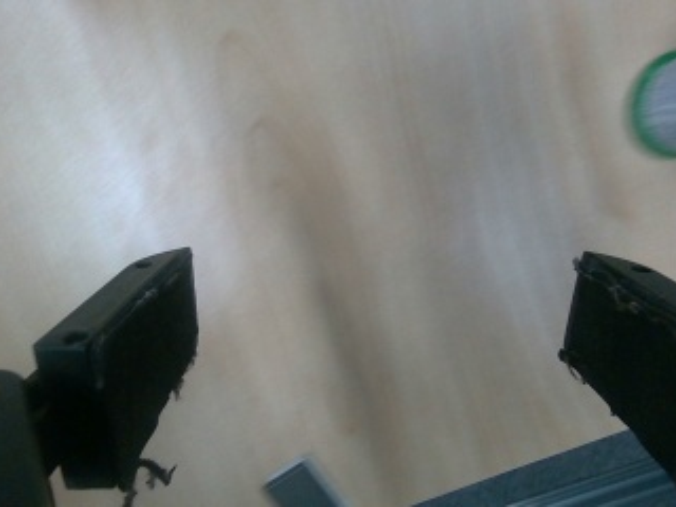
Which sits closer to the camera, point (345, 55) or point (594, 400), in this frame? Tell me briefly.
Should be point (345, 55).
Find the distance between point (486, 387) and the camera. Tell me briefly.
Somewhere near 18.9 cm.
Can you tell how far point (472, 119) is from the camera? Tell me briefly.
16.6 cm.
